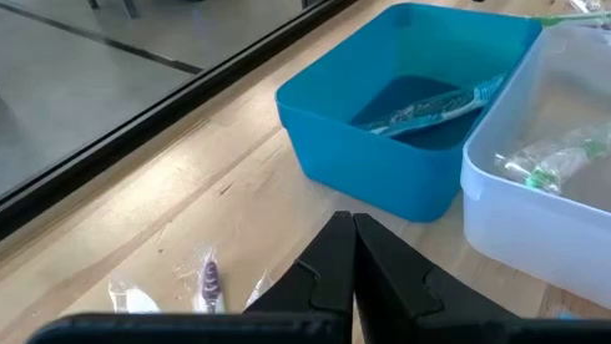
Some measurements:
Quick one: depth of the point at [554, 120], in centimetres? Digits only.
31.0

What distance separates the point at [333, 143] from the point at [147, 234], in centimetres? Digits only.
14.1

the depth at the point at [333, 143], in centimetres? Digits only.
24.9

If I'm looking through this camera, how far away is the point at [530, 288], in centimetres? Digits only.
21.2

How far is the point at [85, 196] away from the point at [554, 120], in centimetres? Digits only.
37.0

Who's closer to the camera, the point at [332, 133] or the point at [101, 14]?
point at [332, 133]

